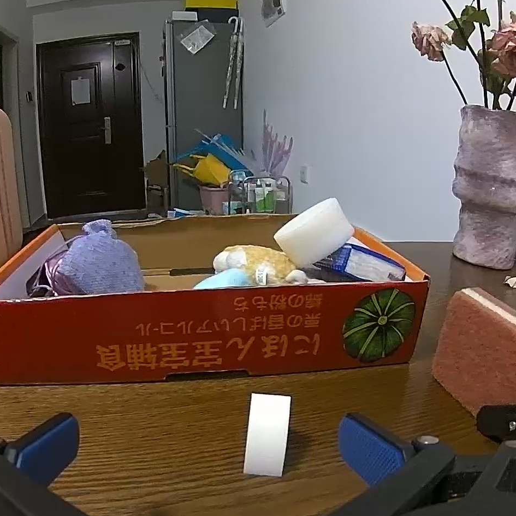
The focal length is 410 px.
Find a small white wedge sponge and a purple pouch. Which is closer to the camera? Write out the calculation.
Small white wedge sponge: pixel (267, 434), depth ≈ 20.0 cm
Purple pouch: pixel (101, 260), depth ≈ 28.5 cm
Comparison: 20.0 < 28.5
Answer: small white wedge sponge
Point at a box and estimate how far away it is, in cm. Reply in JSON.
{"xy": [201, 338], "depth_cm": 27.0}
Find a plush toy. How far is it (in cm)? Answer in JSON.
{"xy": [255, 262], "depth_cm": 31.2}
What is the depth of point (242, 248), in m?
0.338
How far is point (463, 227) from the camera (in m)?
0.535
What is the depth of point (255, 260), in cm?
31.3
